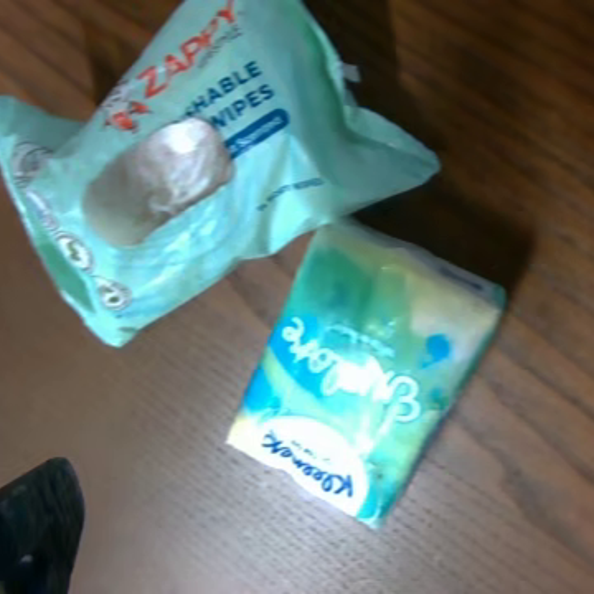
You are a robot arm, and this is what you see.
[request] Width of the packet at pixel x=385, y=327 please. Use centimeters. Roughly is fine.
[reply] ~5 centimeters
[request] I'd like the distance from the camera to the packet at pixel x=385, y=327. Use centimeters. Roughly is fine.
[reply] ~14 centimeters
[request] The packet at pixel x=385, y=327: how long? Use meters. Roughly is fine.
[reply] ~0.07 meters
